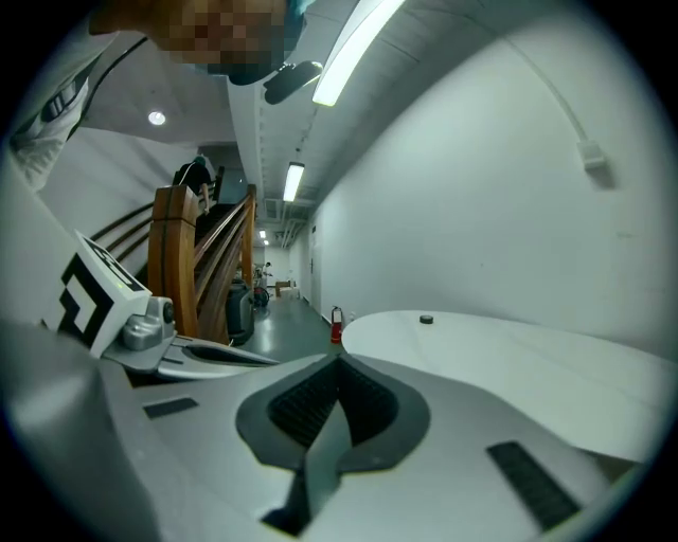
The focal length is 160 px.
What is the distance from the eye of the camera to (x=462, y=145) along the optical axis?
0.550m

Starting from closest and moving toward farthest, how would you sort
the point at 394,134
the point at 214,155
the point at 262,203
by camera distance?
the point at 394,134 < the point at 262,203 < the point at 214,155

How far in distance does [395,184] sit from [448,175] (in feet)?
1.412

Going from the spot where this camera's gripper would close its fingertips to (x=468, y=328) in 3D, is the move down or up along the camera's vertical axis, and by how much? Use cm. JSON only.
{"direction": "down", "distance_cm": 11.8}

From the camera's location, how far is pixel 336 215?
2082 mm

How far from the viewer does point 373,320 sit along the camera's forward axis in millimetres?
573

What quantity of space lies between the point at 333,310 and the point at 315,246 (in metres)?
1.692

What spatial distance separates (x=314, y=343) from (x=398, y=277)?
1363mm

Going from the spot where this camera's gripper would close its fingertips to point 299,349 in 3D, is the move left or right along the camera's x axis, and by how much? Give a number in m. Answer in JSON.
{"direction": "left", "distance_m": 0.464}

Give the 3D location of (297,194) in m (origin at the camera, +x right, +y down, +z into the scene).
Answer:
(-0.880, -1.657, 2.962)

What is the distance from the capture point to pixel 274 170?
7.182 ft

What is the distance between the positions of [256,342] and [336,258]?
146.6 centimetres

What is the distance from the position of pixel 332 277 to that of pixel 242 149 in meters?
1.992

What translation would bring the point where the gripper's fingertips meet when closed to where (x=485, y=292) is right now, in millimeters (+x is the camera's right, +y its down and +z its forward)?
(619, 16, 434)

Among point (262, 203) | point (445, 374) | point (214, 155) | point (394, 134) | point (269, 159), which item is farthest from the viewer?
point (214, 155)

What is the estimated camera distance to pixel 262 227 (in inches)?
155.35

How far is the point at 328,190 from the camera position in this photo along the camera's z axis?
2360 mm

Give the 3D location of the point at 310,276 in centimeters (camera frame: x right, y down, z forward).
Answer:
(-65.7, 1.2, 348.1)

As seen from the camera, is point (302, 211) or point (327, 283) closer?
point (327, 283)

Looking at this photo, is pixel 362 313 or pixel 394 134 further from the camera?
pixel 362 313

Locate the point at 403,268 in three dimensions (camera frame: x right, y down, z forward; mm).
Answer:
(411, -53, 1017)

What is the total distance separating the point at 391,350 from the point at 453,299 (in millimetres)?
550

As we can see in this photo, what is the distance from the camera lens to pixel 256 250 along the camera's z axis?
447.9 cm

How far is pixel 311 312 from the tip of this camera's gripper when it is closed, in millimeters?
3173

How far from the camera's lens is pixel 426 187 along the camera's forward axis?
800 mm

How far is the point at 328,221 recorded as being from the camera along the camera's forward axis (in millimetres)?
2379

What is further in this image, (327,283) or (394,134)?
(327,283)
